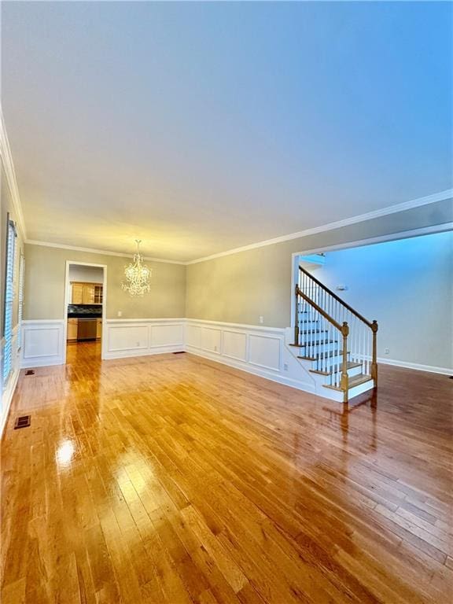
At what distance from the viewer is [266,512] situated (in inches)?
66.0

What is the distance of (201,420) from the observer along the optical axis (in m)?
3.01

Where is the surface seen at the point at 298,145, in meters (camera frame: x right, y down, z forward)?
(0.58, -1.25, 1.98)

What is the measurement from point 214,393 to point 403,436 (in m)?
2.47

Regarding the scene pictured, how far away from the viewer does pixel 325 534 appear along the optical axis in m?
1.52

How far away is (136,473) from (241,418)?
1403 millimetres

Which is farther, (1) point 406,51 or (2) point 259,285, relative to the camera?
(2) point 259,285

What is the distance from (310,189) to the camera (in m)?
2.73

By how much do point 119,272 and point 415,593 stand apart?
22.2ft

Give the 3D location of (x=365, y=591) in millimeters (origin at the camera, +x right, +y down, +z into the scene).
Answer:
(682, 1421, 1216)

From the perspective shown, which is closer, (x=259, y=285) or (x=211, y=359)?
(x=259, y=285)

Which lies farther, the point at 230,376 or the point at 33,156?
the point at 230,376

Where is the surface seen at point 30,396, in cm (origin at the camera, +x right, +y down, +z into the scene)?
(-288, 139, 363)

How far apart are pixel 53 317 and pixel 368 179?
6280 mm

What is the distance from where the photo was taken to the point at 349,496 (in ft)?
6.04

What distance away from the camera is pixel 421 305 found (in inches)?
221

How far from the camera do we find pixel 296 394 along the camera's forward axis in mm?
4000

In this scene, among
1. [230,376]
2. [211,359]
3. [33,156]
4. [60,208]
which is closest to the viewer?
[33,156]

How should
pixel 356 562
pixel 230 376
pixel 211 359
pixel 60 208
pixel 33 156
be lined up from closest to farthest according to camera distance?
pixel 356 562 < pixel 33 156 < pixel 60 208 < pixel 230 376 < pixel 211 359

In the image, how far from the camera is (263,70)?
1.35m

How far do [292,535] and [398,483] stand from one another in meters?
1.09

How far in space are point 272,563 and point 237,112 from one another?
8.86 ft

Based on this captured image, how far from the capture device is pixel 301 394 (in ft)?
13.1
